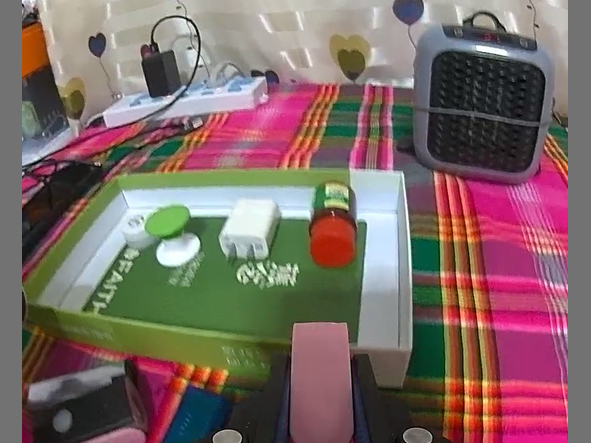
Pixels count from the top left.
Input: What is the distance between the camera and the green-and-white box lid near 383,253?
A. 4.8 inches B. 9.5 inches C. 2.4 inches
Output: B.
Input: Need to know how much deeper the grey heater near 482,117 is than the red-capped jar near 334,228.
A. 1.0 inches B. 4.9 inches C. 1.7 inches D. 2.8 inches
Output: C.
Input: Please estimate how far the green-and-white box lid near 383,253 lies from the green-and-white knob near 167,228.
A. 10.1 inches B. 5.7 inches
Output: B.
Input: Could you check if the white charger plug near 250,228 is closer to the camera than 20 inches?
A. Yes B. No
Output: A.
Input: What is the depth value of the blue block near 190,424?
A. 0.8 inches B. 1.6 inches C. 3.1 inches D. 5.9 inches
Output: D.
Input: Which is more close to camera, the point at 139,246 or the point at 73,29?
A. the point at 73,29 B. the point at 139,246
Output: B.
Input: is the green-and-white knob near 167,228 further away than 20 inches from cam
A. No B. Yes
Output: A.
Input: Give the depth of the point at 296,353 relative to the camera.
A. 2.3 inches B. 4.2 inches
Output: B.
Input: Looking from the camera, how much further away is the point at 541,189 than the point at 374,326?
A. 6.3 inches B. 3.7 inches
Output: B.
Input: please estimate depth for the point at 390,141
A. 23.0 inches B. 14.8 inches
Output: B.
